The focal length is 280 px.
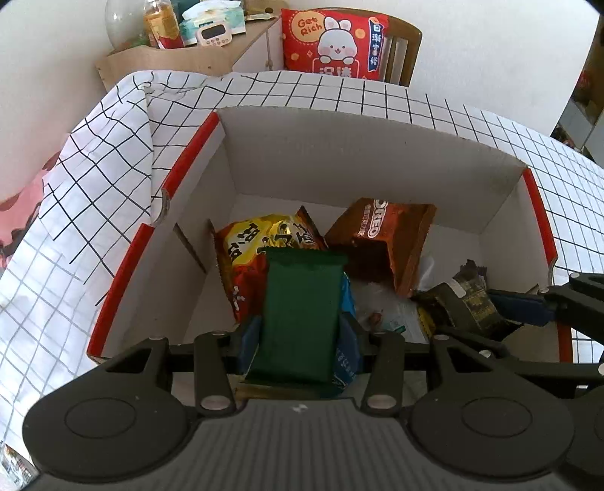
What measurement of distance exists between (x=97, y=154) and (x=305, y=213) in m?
0.33

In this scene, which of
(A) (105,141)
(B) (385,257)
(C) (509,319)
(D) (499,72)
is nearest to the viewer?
(C) (509,319)

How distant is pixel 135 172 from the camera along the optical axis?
322 mm

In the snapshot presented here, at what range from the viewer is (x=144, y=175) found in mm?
320

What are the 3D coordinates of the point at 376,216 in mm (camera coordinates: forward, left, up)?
(199, -56, 25)

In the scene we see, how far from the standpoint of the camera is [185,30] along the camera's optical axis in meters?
0.47

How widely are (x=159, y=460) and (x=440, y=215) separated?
0.28 m

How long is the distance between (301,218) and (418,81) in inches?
41.40

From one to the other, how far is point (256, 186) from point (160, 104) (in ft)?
0.87

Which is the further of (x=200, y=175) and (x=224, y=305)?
(x=224, y=305)

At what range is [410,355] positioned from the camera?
8.8 centimetres

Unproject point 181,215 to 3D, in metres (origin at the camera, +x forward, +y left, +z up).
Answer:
(0.187, 0.083, 0.025)

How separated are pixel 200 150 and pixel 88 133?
1.116 feet

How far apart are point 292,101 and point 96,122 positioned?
338mm

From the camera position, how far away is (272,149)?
9.29 inches

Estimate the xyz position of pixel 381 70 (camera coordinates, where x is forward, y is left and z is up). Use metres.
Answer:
(0.815, -0.289, 0.636)

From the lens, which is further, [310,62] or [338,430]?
[310,62]

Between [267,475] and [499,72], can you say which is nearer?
[267,475]

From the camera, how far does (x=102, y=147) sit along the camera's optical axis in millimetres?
323

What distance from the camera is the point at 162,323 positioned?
18.1cm

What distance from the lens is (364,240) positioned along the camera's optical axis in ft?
0.64

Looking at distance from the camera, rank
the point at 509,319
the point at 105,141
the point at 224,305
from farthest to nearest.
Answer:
the point at 105,141, the point at 224,305, the point at 509,319

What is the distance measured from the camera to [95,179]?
0.989 ft
